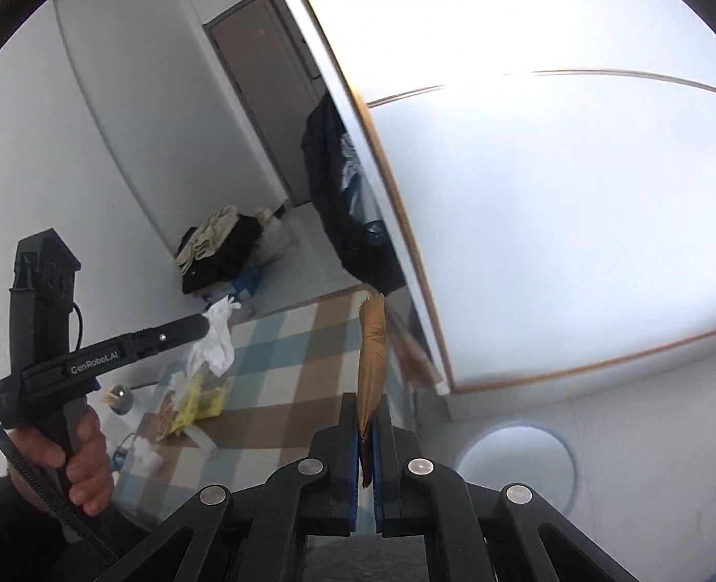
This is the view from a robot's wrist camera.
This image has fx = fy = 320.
Operator: Give me the depth of the surface at (372, 337). A rough figure will do.
Robot: Approximately 12cm
Operator: What depth does the camera see the tissue @ (216, 339) at? A rough figure will do.
Robot: Approximately 21cm
Operator: is the surface at (527, 271) behind the flat brown wrapper depth-wise
Robot: Yes
Operator: Say the depth of the surface at (457, 353). A rough figure will do.
Robot: Approximately 56cm
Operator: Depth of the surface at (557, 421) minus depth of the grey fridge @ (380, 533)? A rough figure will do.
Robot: I can't tell, because I don't see any grey fridge.
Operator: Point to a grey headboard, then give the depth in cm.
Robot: I can't spot any grey headboard.
